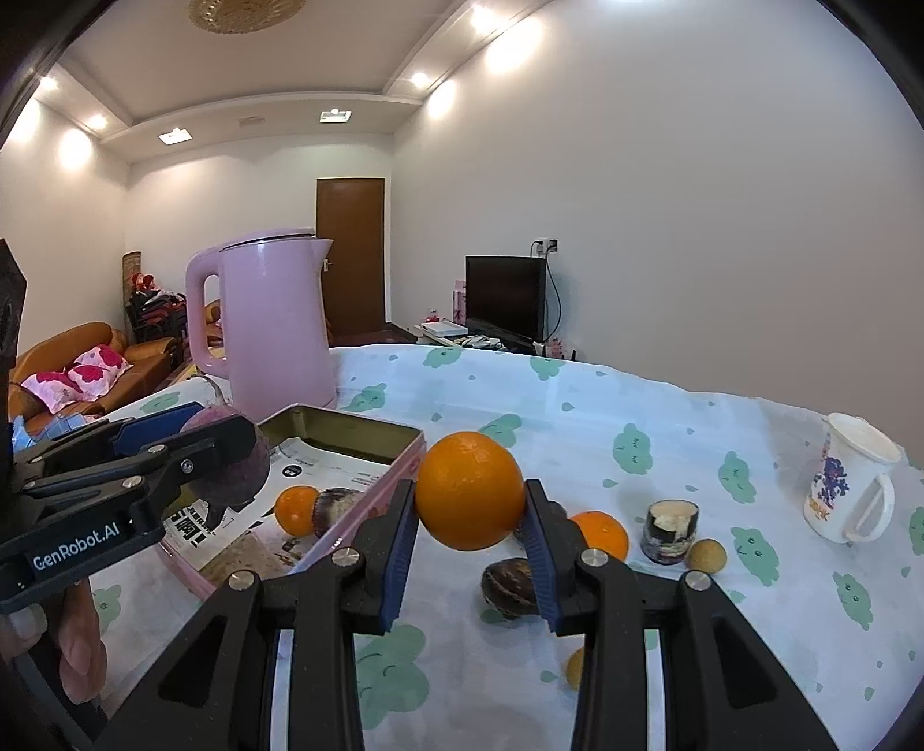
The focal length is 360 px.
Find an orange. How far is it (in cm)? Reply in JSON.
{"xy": [469, 496], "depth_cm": 9.8}
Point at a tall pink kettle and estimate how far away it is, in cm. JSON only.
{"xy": [277, 363], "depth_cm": 35.6}
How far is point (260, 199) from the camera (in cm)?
320.6
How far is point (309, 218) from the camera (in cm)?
358.5
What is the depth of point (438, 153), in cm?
265.3
